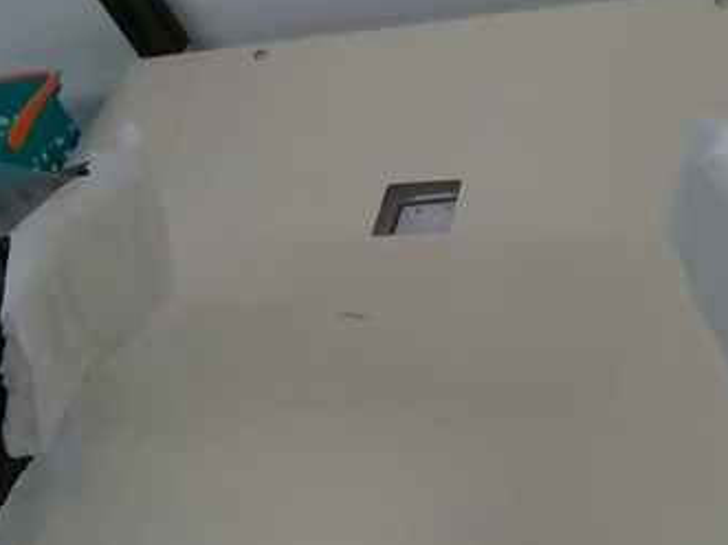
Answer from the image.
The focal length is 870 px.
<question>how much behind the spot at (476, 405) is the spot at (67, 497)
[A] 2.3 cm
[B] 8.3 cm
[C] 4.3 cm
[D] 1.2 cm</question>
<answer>B</answer>
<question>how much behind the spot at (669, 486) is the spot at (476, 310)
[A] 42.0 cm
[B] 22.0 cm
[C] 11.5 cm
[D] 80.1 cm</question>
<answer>C</answer>
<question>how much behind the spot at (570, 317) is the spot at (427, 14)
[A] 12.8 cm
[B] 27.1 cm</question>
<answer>B</answer>
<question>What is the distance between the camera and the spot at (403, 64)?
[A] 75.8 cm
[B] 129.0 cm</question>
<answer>A</answer>
